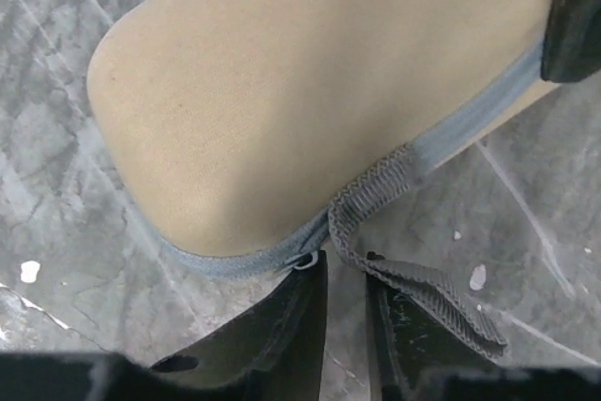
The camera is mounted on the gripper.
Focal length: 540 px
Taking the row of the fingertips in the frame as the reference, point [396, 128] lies above it.
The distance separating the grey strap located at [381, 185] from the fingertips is 3.7 cm.
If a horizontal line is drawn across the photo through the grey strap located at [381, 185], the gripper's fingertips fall below it.
